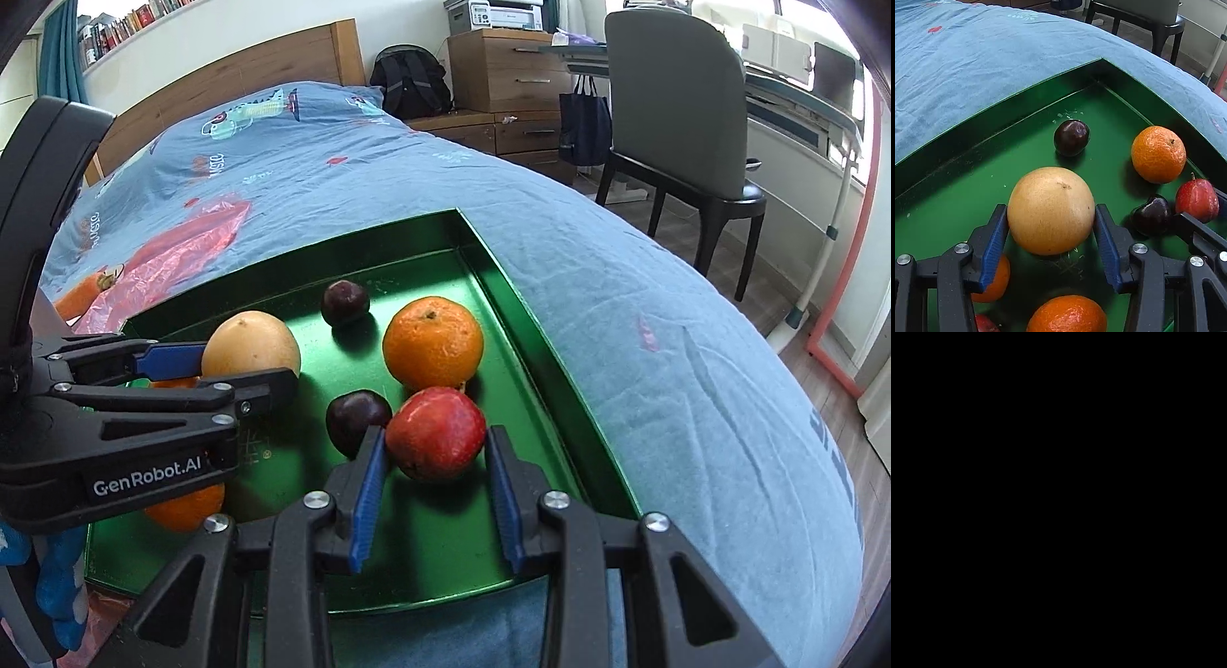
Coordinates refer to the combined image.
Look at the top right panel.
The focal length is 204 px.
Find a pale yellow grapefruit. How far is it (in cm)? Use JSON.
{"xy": [1051, 210], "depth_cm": 9.6}
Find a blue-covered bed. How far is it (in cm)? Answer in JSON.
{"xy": [955, 59], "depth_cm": 25.9}
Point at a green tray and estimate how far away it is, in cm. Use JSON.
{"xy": [922, 178], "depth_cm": 15.4}
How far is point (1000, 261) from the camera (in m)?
0.102
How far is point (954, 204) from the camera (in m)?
0.144
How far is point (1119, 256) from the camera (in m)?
0.072
